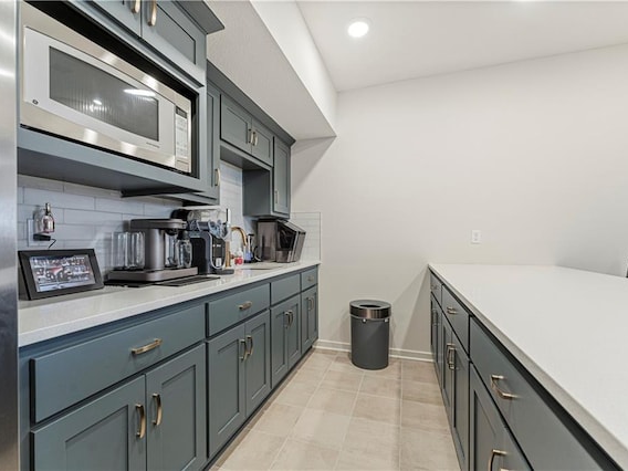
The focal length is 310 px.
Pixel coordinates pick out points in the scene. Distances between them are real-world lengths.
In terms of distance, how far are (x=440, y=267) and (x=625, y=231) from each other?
55.9 inches

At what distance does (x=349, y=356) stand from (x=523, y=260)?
5.70ft

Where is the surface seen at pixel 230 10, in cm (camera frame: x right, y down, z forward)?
(-38, -102, 139)

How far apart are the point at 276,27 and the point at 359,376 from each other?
2.49 meters

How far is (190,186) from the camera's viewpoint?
5.00 feet

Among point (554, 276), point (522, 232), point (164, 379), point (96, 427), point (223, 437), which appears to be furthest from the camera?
point (522, 232)

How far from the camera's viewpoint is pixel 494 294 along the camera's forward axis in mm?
1226

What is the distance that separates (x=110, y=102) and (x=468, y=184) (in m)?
2.65

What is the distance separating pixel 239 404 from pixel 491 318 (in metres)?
1.35

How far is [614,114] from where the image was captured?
240 cm

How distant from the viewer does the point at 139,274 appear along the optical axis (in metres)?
1.44

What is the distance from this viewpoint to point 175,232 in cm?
172

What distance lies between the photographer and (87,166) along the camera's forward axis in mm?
1081

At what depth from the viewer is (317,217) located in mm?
3162

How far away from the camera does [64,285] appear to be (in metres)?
1.21

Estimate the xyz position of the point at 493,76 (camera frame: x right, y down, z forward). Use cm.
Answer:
(157, -138, 267)

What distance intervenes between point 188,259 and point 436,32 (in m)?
2.34

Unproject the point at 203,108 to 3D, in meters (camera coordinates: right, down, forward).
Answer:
(-0.57, -0.66, 1.59)

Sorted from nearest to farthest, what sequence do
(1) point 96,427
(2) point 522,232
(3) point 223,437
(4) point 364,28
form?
(1) point 96,427
(3) point 223,437
(4) point 364,28
(2) point 522,232

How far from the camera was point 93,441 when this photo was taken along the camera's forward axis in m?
0.88

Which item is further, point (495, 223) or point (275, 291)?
point (495, 223)

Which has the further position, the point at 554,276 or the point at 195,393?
the point at 554,276
